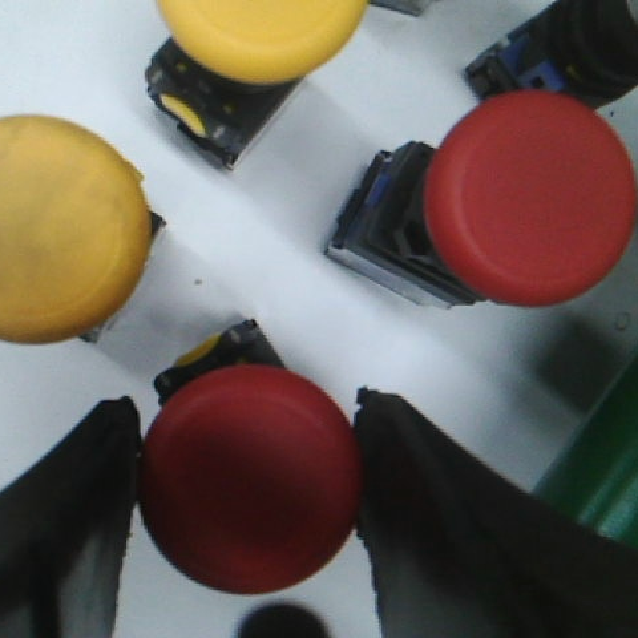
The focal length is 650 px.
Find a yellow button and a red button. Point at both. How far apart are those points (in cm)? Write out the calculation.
Yellow button: at (33, 218), depth ≈ 10.6 cm
Red button: at (532, 193), depth ≈ 11.3 cm
Difference across the image ≈ 8.4 cm
Depth difference = 11.3 - 10.6 = 0.7 cm
Distance = sqrt(difference across the image^2 + depth difference^2) = sqrt(8.4^2 + 0.7^2) = 8.4 cm
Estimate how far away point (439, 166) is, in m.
0.115
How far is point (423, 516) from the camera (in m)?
0.089
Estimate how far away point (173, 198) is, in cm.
18.3
